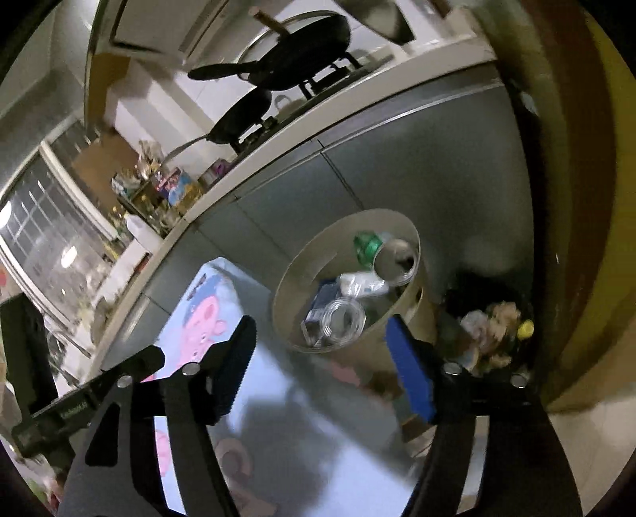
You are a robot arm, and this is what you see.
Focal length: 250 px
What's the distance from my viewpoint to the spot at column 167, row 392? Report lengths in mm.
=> 60 mm.
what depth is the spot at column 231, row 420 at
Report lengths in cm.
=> 21.1 cm.
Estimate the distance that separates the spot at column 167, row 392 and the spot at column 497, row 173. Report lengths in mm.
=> 484 mm.
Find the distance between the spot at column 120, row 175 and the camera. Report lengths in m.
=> 0.972 m.
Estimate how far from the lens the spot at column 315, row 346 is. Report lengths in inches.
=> 10.7 in.
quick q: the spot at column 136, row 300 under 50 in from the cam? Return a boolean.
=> True
